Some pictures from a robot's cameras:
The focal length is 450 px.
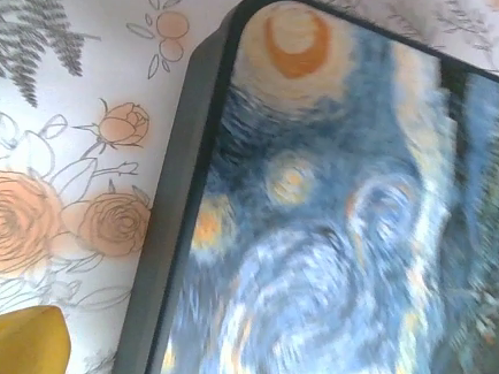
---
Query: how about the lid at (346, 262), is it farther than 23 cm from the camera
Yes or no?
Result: No
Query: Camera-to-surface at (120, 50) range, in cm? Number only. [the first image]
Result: 17.6
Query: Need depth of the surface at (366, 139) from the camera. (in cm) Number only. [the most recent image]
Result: 12.9
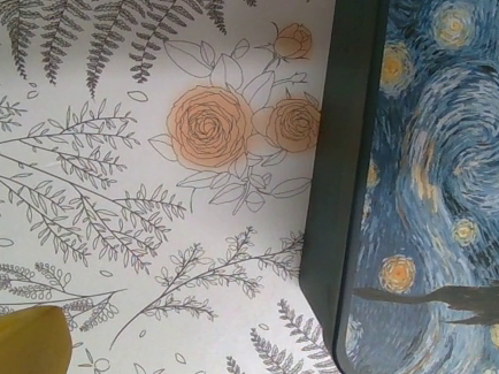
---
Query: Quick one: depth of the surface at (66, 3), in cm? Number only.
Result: 20.4
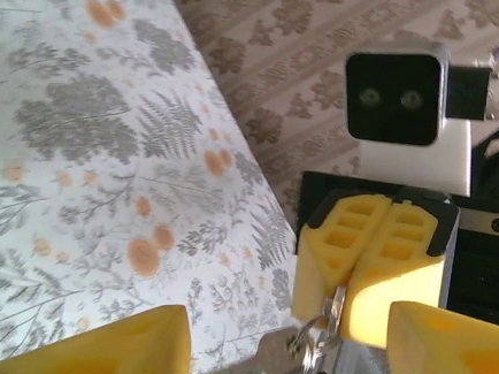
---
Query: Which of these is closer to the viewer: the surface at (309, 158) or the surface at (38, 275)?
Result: surface at (38, 275)
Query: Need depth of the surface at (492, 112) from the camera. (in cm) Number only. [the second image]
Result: 14.6
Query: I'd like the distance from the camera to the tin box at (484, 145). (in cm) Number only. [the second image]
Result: 14.7
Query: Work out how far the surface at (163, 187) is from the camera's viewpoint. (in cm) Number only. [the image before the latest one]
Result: 21.6
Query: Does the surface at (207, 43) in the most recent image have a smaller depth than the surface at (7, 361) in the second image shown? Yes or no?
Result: No
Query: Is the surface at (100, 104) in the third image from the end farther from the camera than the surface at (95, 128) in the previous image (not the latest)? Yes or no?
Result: No
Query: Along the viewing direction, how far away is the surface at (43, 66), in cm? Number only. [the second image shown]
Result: 20.6
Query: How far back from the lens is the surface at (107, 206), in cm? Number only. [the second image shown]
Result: 21.5
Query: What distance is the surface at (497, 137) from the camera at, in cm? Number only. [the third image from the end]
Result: 14.5
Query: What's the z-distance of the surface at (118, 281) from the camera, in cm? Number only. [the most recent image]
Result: 41.1
